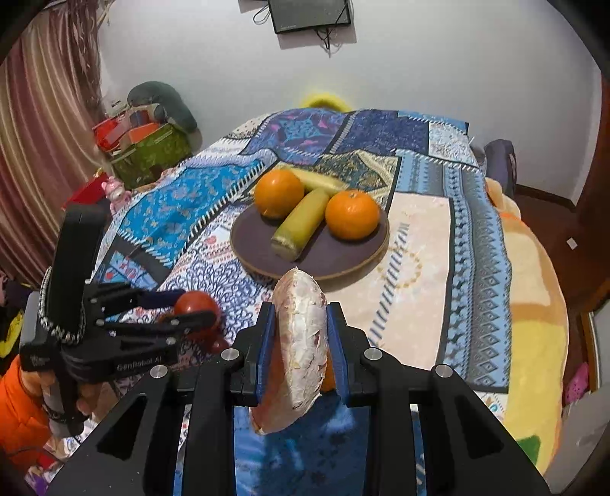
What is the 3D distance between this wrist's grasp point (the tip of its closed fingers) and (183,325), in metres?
0.097

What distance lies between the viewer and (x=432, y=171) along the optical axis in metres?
0.364

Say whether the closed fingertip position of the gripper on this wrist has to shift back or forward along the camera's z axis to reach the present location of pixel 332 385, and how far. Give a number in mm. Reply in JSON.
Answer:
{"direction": "forward", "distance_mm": 33}

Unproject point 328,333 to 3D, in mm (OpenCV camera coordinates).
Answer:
(14, 38, 105)

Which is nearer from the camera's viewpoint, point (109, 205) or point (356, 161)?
point (356, 161)

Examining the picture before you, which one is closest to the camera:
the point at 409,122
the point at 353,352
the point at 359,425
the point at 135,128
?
the point at 353,352

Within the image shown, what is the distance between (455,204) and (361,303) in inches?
8.42

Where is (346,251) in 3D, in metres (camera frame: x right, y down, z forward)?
(0.054, -0.002, 0.259)

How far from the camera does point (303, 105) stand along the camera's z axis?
1.157 metres

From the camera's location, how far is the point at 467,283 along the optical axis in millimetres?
206

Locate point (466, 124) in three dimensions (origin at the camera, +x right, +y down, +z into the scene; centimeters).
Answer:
(44.5, -33.8, 43.6)

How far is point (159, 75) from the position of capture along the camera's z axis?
1089 millimetres

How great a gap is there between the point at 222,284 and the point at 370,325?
0.166 meters

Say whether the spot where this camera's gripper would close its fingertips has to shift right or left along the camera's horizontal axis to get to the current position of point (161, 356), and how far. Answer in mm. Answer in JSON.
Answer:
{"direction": "left", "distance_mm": 88}

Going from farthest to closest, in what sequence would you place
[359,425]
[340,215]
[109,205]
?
1. [109,205]
2. [340,215]
3. [359,425]

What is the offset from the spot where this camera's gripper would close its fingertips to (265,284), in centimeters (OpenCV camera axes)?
(-3.6, -0.2, 12.5)

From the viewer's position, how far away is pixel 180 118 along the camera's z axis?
1.244m

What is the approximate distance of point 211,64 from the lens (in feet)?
3.384

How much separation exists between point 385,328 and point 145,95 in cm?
179.1

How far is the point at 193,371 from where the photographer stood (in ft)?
0.226

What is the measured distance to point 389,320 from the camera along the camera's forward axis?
204 millimetres

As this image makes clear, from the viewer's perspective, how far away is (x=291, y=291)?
0.373 ft

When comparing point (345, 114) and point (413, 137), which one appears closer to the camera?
point (413, 137)

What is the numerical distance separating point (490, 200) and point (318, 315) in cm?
41.1

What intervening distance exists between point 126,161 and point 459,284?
1730 millimetres

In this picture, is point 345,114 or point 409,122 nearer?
point 409,122

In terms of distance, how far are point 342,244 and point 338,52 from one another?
3.965 ft
